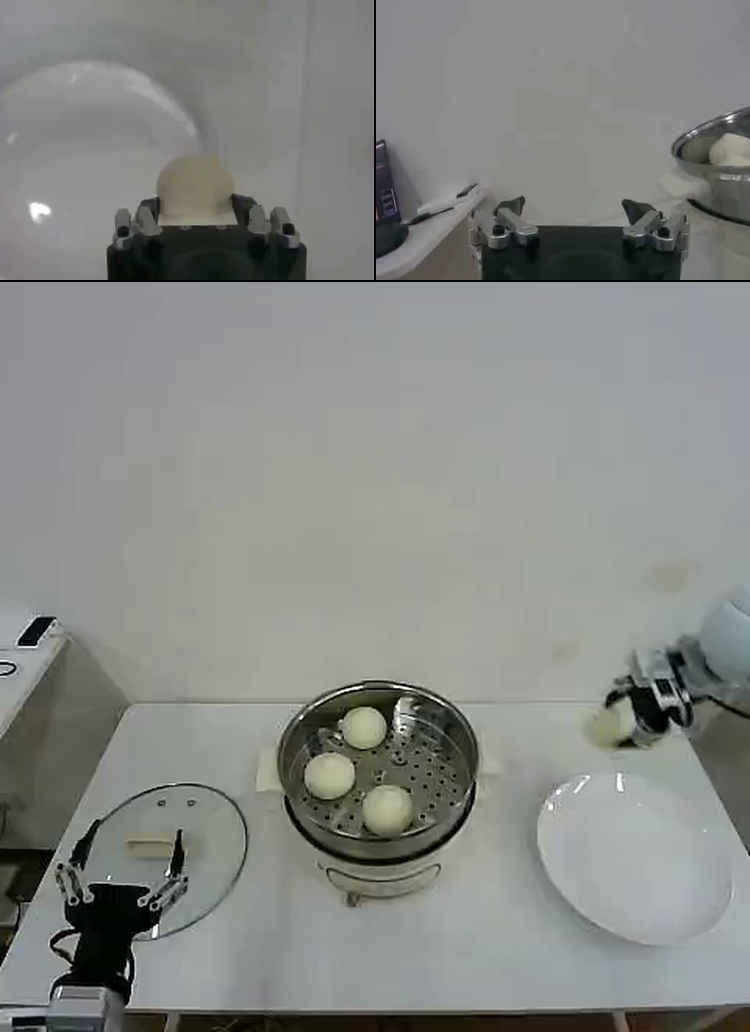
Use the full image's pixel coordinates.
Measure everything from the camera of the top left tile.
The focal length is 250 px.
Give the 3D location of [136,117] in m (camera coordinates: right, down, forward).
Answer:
(-0.073, -0.033, 0.363)

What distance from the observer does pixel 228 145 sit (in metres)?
0.42

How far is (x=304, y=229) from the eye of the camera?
476 millimetres

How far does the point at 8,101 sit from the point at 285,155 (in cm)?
43.7

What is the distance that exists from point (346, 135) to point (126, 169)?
0.45m

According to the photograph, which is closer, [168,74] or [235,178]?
[168,74]

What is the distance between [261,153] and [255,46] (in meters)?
0.19

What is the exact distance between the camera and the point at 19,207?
31.6 centimetres

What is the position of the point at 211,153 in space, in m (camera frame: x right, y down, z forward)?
(0.040, 0.022, 0.410)

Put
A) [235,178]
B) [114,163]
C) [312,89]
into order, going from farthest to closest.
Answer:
[312,89] > [235,178] > [114,163]

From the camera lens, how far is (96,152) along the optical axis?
34.8 centimetres

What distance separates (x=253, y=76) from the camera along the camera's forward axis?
0.43 m

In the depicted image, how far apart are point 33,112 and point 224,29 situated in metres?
0.32

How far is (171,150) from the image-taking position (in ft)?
1.25

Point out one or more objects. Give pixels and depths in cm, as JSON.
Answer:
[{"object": "white plate", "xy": [69, 153], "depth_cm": 33.6}]

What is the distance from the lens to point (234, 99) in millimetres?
423

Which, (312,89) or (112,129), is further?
(312,89)

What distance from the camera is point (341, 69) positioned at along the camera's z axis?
497 mm
